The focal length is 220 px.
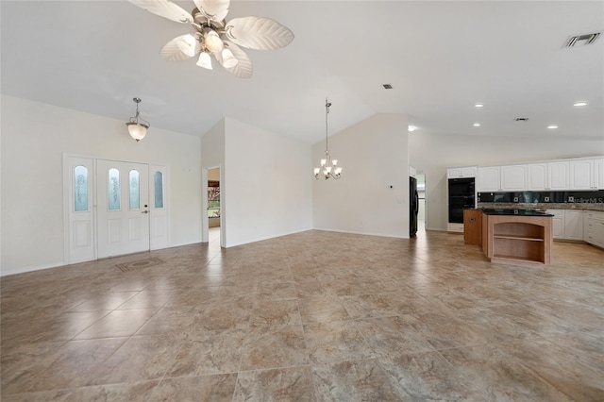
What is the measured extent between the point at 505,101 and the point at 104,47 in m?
6.63

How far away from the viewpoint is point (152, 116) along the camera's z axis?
194 inches

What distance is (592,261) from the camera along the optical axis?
4023mm

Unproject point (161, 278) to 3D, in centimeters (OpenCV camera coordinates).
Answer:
(-223, 124, 350)

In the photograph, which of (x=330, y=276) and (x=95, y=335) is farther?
(x=330, y=276)

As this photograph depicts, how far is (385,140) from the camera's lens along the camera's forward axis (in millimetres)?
6711

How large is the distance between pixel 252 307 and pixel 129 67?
407 cm

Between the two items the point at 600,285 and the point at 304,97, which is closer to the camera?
the point at 600,285

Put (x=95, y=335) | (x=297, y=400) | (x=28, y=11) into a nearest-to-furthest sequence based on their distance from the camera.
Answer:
(x=297, y=400), (x=95, y=335), (x=28, y=11)

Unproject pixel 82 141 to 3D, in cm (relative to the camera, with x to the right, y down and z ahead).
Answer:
(-441, -120, 443)

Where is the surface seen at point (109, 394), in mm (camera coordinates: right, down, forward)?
(-1260, 1267, 1438)

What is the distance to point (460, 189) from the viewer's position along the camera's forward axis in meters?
7.05

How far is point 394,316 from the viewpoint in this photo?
2.32 m

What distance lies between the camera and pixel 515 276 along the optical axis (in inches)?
133

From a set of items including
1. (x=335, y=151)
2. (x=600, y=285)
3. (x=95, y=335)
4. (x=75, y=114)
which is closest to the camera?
(x=95, y=335)

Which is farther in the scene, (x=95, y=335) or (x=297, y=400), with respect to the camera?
(x=95, y=335)

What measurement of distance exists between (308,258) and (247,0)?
13.7ft

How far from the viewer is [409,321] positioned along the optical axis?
2.23 metres

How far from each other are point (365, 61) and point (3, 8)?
4496 millimetres

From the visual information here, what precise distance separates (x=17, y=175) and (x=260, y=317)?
4.88 m

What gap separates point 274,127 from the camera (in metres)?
6.55

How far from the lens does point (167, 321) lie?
2295 millimetres

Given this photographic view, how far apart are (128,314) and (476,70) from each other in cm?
561
